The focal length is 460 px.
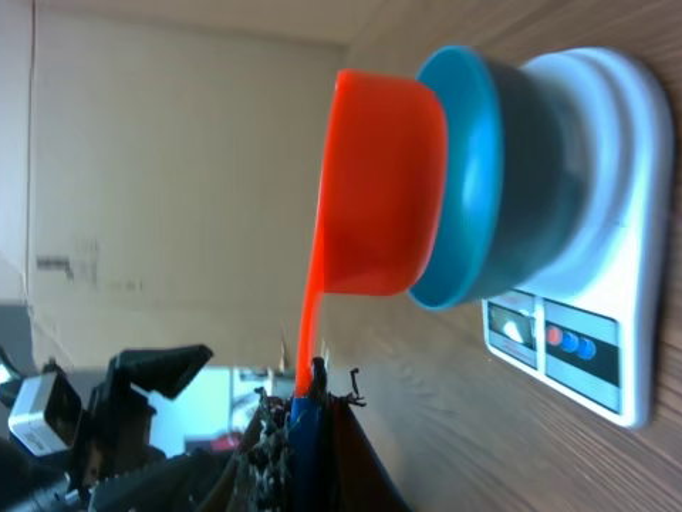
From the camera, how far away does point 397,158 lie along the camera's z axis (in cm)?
10.8

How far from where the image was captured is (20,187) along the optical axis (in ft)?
2.91

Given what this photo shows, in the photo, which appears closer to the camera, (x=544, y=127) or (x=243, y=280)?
(x=544, y=127)

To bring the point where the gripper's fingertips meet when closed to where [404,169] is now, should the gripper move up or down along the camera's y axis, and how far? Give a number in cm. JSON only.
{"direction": "up", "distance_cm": 5.4}

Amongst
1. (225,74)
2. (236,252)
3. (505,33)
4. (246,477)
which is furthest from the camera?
(236,252)

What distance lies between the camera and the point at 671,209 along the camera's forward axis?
0.25 meters

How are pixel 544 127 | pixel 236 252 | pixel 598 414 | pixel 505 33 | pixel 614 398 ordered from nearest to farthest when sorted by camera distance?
pixel 544 127, pixel 614 398, pixel 598 414, pixel 505 33, pixel 236 252

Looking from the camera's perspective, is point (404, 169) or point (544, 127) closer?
point (404, 169)

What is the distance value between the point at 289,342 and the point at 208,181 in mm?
428

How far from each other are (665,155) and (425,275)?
164 mm

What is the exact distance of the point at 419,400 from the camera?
1.879ft

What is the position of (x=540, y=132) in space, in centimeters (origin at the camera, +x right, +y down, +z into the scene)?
(10.1, -6.3, 23.8)

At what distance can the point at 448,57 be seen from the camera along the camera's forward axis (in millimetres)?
299

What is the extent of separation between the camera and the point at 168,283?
101.6 cm

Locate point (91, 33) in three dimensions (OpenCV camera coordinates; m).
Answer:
(-0.487, -0.434, 0.870)

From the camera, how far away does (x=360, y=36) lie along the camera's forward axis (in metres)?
0.90

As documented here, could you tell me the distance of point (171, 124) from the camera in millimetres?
949

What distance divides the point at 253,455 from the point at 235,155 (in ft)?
3.26

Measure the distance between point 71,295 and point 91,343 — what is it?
0.12m

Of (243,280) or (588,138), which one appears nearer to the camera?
(588,138)

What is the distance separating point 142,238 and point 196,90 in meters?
0.34

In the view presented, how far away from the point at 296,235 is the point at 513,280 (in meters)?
0.83

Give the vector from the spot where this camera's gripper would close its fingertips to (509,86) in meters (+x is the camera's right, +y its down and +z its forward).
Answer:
(0.091, -0.122, 0.145)

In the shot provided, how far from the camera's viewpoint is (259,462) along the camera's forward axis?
0.213 feet

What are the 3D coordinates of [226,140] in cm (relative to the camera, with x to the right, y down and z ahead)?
(-25.0, -25.2, 99.0)

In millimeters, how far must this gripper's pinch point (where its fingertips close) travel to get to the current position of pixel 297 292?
1020

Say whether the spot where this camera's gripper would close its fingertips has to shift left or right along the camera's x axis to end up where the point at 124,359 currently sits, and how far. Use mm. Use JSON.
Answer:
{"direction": "left", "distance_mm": 180}
